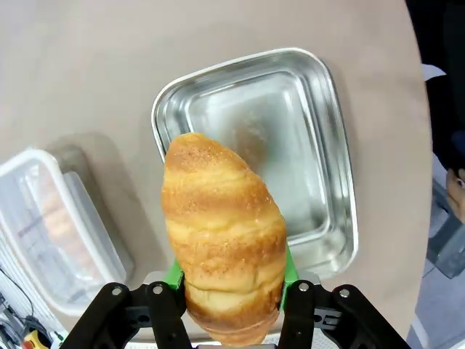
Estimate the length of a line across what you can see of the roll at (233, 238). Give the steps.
Real span: about 4.9 cm
Edge pixels: (170, 243), (286, 234)
Span in the image = sqrt((286 - 170)^2 + (243 - 234)^2) = 116 px
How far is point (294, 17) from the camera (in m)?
0.19
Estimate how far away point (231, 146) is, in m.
0.23
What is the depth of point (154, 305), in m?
0.09
